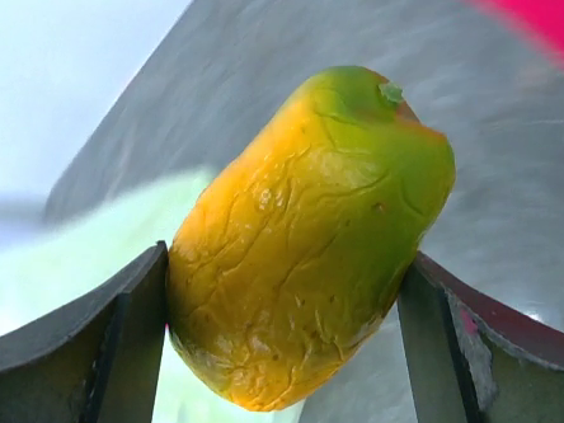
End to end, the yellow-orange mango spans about 86 mm.
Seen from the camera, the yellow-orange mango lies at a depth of 108 mm.
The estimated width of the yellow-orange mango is 53 mm.
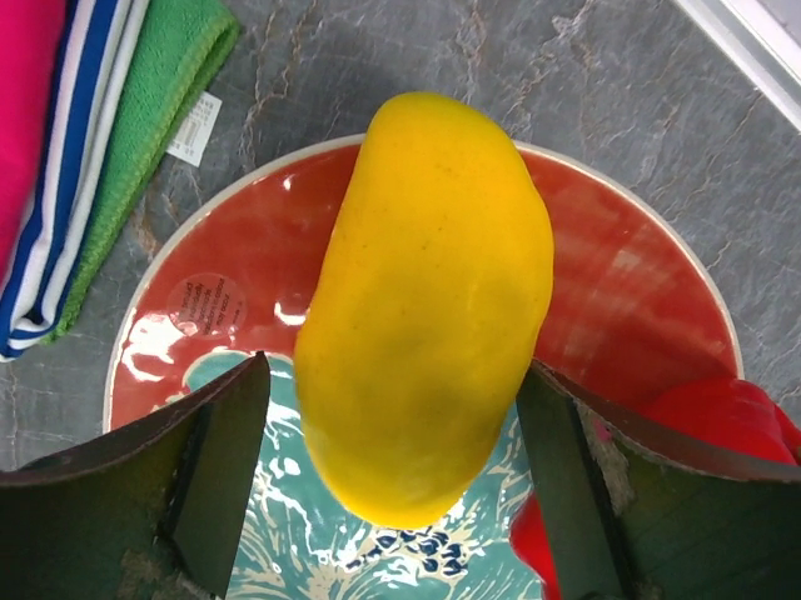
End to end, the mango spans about 109 mm.
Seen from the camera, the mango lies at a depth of 114 mm.
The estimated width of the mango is 60 mm.
